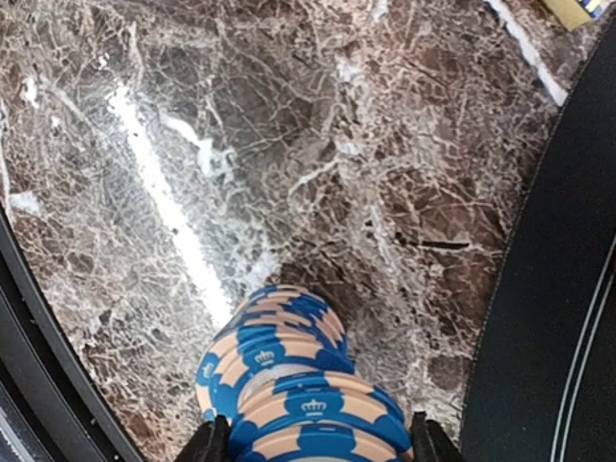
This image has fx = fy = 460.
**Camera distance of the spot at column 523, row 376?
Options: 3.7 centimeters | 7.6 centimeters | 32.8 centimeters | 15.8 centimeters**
15.8 centimeters

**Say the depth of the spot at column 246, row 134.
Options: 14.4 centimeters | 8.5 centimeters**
14.4 centimeters

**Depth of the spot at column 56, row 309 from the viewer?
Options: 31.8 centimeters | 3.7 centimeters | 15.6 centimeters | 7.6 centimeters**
15.6 centimeters

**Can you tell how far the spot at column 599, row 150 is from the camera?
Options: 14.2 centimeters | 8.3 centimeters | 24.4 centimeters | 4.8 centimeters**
14.2 centimeters

